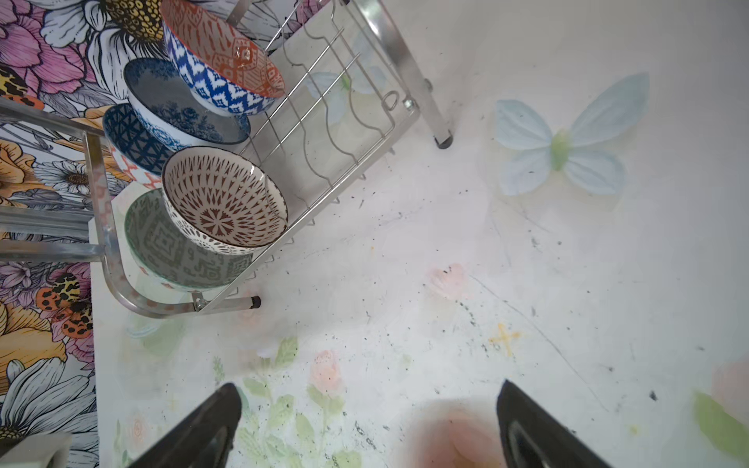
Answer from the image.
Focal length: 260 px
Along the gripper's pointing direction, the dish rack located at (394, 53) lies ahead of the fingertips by 12.4 centimeters.
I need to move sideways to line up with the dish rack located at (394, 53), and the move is 1.8 centimeters right.
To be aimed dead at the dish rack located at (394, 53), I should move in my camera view up.
